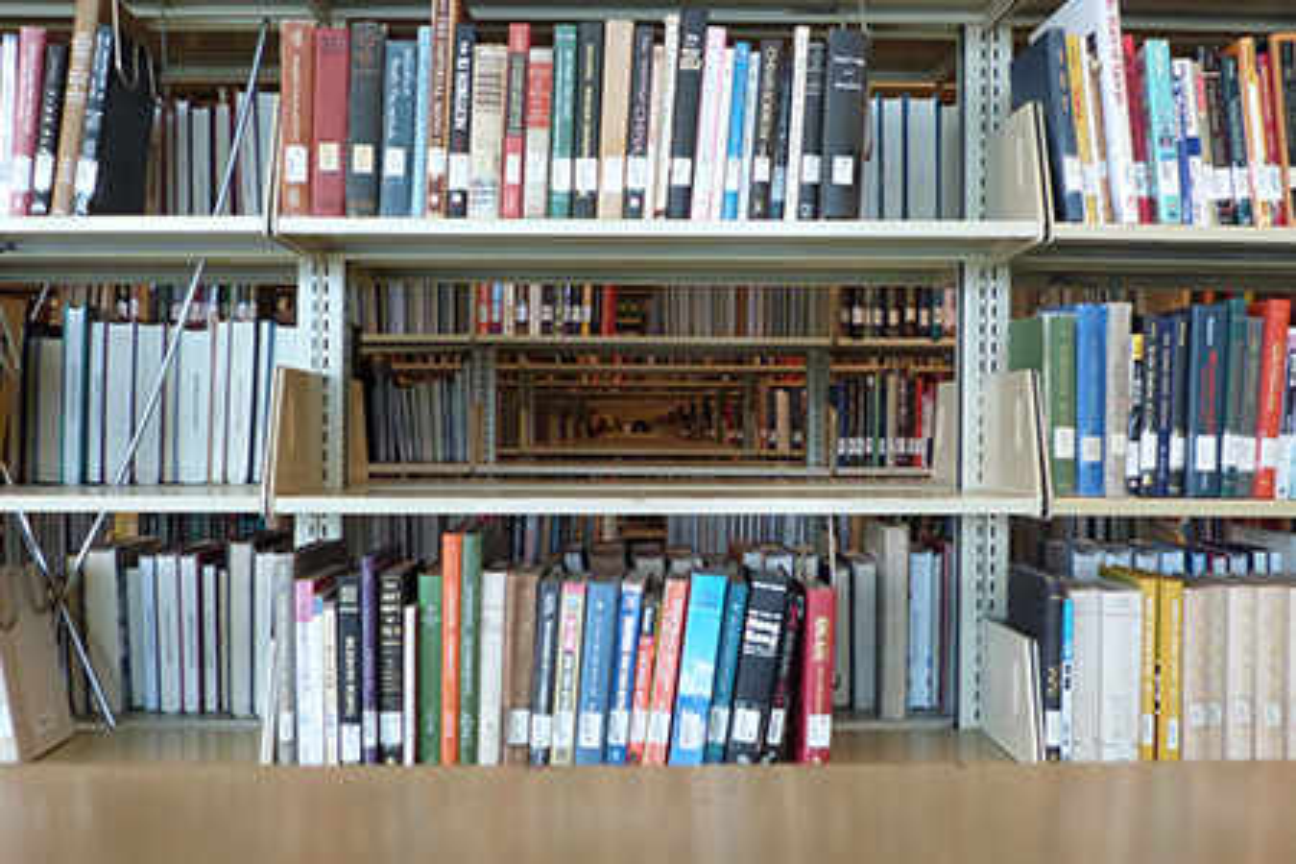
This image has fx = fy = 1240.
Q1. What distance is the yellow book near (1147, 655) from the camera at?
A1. 147 cm

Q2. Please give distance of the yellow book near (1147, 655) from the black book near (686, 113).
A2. 84 cm

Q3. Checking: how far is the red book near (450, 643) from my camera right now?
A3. 145 cm

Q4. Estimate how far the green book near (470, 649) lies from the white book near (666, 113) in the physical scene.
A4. 67 cm

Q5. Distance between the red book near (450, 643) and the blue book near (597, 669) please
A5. 17 cm

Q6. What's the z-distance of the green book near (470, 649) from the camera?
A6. 145 cm

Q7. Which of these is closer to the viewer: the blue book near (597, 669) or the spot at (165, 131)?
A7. the blue book near (597, 669)

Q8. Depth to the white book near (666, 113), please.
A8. 145 cm

